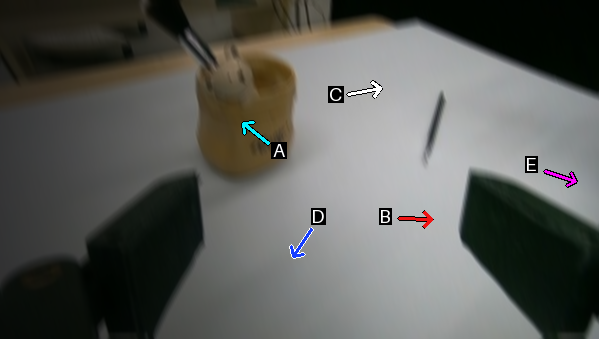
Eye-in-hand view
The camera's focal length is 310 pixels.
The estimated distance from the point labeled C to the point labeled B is 8 inches.
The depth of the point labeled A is 9 inches.
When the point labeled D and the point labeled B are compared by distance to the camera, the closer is the point labeled D.
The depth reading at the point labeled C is 16 inches.
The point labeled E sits 12 inches from the camera.
